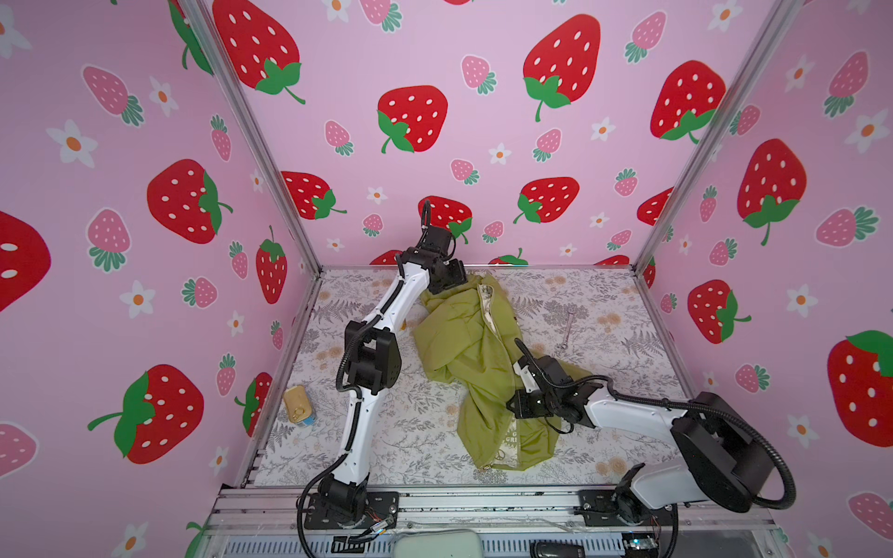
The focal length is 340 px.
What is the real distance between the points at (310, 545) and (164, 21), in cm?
109.2
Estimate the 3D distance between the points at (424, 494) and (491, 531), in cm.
16.8
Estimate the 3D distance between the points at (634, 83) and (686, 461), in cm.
83.5
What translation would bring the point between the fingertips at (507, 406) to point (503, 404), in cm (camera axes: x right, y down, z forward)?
-1.2, -0.5, -0.1
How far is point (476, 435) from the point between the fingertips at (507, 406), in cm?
11.3
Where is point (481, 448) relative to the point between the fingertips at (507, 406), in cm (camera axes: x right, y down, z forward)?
-7.4, 8.1, -6.9
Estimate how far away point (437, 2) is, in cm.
71.2
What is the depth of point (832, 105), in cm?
61.7
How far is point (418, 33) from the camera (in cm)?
75.2
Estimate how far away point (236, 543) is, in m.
0.72
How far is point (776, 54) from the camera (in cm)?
73.8
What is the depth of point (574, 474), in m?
0.81
